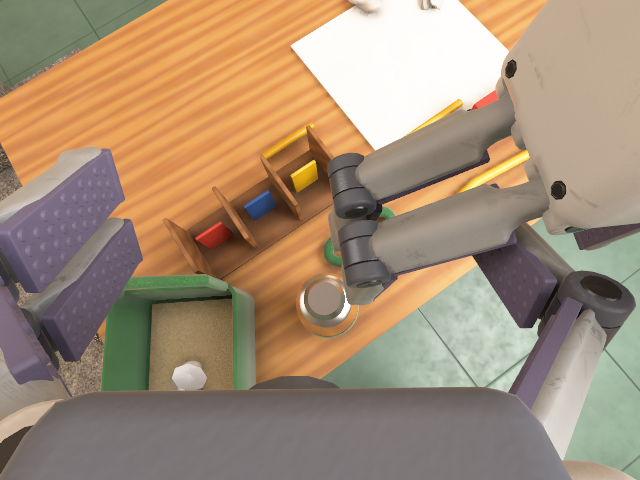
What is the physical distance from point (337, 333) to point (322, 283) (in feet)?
0.329

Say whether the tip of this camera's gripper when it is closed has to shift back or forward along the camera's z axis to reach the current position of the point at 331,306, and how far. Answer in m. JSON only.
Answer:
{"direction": "forward", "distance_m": 0.249}

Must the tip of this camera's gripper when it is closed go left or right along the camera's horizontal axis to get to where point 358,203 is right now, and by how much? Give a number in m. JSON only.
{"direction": "right", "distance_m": 0.020}

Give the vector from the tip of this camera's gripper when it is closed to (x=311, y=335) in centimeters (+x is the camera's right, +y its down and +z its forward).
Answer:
(-0.8, 18.2, 53.0)

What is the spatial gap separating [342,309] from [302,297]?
0.052 m

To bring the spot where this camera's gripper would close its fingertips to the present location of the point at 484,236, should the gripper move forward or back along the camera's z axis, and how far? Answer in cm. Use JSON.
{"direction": "back", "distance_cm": 3.1}

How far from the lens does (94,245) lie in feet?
0.381

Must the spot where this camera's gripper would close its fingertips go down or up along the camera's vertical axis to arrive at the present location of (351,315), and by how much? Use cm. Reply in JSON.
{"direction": "down", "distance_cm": 10.1}

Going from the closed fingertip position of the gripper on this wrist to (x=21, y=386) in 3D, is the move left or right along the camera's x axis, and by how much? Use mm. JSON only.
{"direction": "left", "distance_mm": 35}

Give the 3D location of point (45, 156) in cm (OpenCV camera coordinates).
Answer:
(-57.6, -17.5, 77.4)

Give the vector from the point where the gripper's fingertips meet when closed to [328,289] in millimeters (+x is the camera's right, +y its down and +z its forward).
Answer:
(16, 62, 253)

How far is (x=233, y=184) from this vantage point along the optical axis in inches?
29.06

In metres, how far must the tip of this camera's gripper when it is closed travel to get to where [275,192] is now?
0.600

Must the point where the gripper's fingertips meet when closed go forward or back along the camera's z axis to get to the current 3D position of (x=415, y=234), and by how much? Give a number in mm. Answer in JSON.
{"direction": "back", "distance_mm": 23}

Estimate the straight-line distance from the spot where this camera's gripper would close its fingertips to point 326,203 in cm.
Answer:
58.2

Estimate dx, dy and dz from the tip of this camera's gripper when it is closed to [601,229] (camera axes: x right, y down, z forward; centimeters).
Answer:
(14.8, 0.5, 5.2)

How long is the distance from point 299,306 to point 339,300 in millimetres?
79

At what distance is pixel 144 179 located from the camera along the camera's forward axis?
75.0cm

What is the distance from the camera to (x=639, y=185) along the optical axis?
0.067 m

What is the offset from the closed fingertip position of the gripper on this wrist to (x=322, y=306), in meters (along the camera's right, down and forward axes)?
(0.010, 0.079, 0.249)
